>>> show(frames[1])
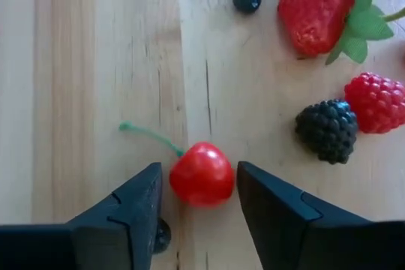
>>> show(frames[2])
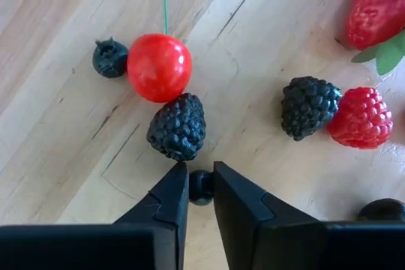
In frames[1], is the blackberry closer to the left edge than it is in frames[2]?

No

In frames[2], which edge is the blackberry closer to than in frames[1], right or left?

Left

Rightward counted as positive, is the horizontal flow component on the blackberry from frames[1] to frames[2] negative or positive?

Negative

